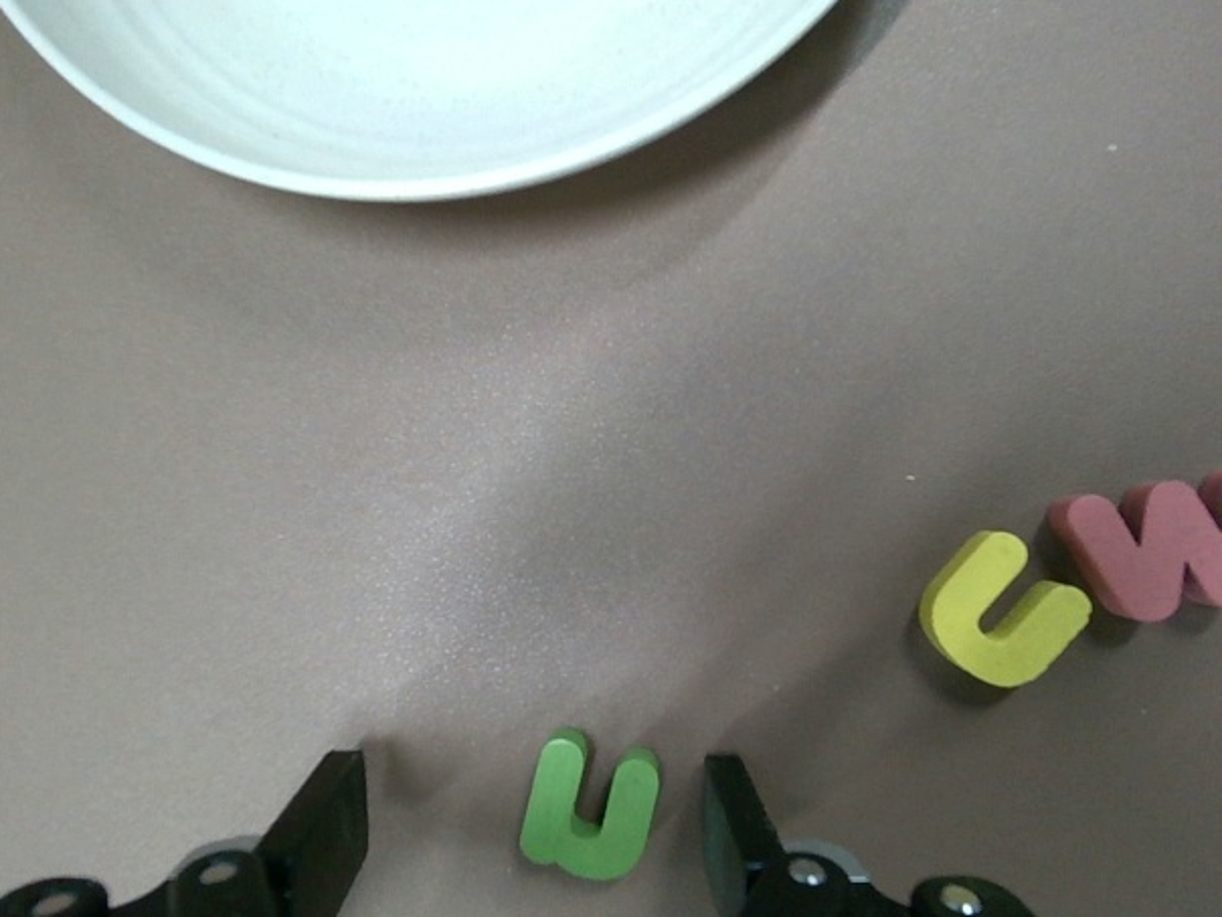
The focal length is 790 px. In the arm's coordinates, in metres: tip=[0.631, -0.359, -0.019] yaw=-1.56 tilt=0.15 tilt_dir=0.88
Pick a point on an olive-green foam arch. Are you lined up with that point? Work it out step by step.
Olive-green foam arch: at (603, 851)
Spot straight below the gripper: (531, 783)
Offset right in the picture ≈ 0.017 m
Offset up in the picture ≈ -0.006 m
Picture right, in the arm's axes = (cos(yaw), sin(yaw)) = (cos(-1.56), sin(-1.56)) = (0.011, -1.000)
Picture up, in the arm's axes = (-sin(yaw), cos(yaw)) = (1.000, 0.011)
Move = offset right × picture right + offset up × picture up = 0.017 × (0.011, -1.000) + (-0.006) × (1.000, 0.011) = (-0.006, -0.017) m
Target = tip + move = (0.631, -0.359) + (-0.006, -0.017) = (0.625, -0.376) m
Distance to move = √((-0.006)² + (-0.017)²) = 0.018 m
Lined up (within 0.02 m)? 0.018 < 0.02, so yes
